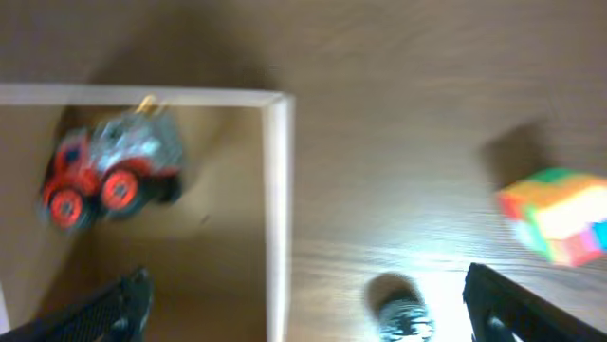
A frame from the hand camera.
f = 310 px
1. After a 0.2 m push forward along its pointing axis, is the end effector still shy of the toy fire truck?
No
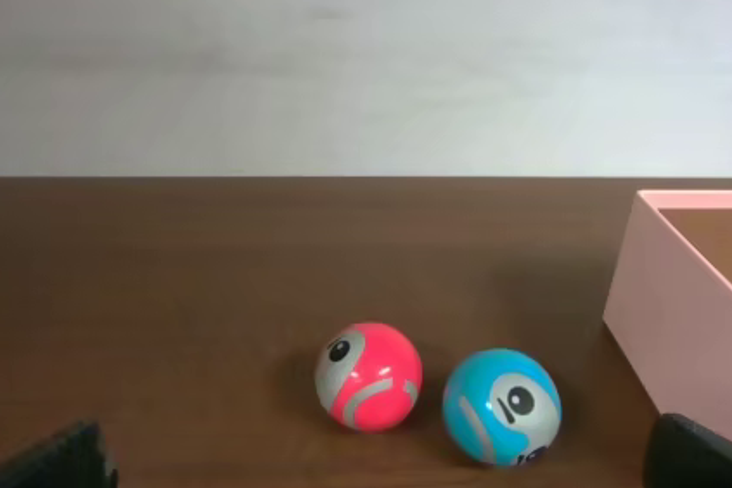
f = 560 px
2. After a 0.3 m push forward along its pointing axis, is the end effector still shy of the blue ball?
No
